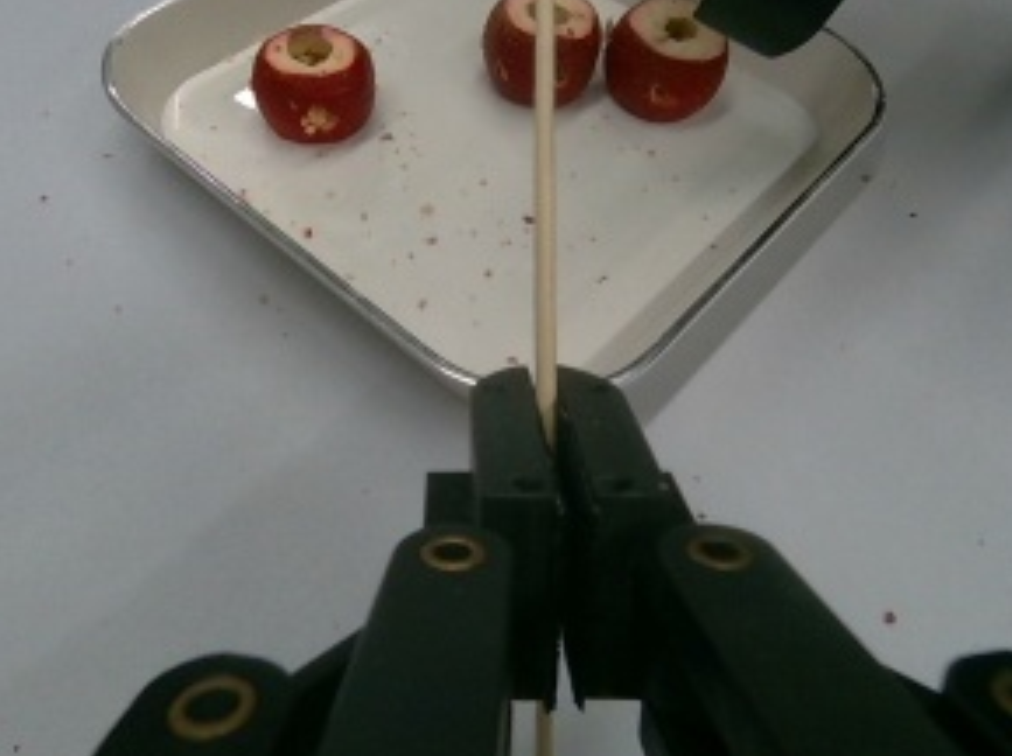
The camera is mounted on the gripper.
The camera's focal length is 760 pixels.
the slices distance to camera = 17.4 centimeters.
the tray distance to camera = 17.3 centimeters.
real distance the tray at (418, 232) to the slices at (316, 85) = 4.1 centimeters.
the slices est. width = 2.9 centimeters.
